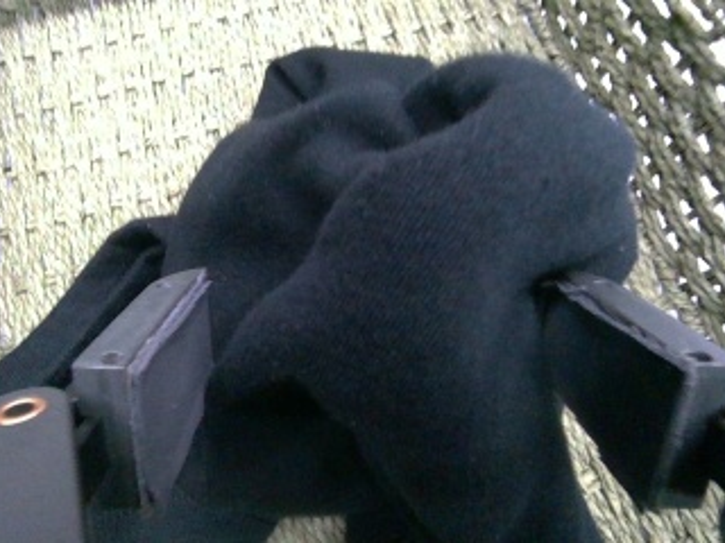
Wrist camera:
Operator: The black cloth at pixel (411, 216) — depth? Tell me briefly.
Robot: Measured from the camera, the black cloth at pixel (411, 216) is 8.2 cm away.
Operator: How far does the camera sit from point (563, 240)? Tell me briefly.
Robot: Looking through the camera, point (563, 240) is about 8.9 cm away.
